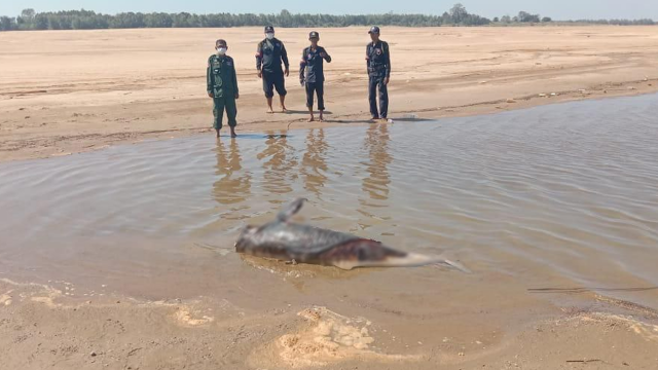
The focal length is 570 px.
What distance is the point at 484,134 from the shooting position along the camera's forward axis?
9.83 meters

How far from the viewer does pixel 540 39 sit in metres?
37.8

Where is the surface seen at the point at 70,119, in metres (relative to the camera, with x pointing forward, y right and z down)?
(10.90, -4.97, -1.25)

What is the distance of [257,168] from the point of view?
7523 mm

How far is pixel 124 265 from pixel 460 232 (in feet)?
9.15

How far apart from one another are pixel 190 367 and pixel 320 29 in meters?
58.9

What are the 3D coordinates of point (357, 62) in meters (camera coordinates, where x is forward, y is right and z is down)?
(22.16, 1.10, -4.80)

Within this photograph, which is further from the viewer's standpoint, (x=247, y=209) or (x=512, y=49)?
(x=512, y=49)

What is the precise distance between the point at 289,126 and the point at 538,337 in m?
7.92

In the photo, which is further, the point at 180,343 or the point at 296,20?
the point at 296,20

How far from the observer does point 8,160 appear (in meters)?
7.96

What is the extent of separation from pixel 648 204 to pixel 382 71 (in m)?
6.01

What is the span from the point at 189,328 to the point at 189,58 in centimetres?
2197

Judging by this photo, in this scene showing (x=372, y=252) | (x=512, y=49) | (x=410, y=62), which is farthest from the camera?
(x=512, y=49)

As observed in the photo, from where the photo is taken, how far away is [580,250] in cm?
456

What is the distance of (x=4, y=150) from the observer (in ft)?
28.0

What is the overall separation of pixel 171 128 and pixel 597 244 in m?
7.86

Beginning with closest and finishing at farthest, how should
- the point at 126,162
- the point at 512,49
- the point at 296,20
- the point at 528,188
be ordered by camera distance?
the point at 528,188 → the point at 126,162 → the point at 512,49 → the point at 296,20

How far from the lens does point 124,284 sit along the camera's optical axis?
160 inches

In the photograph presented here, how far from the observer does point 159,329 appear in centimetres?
343

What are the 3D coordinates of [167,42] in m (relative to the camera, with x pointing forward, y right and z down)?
(34.16, -9.75, -8.58)

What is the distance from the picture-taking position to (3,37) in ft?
123

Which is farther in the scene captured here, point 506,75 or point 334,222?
point 506,75
